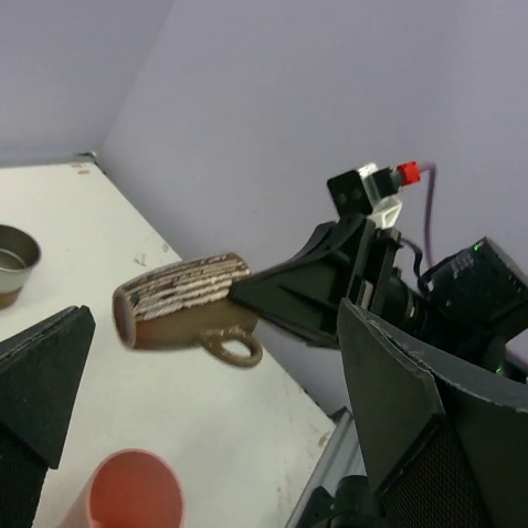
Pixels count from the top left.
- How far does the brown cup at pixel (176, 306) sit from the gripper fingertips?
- The separation between the fingertips and the brown cup at pixel (176, 306) measures 5.0 inches.
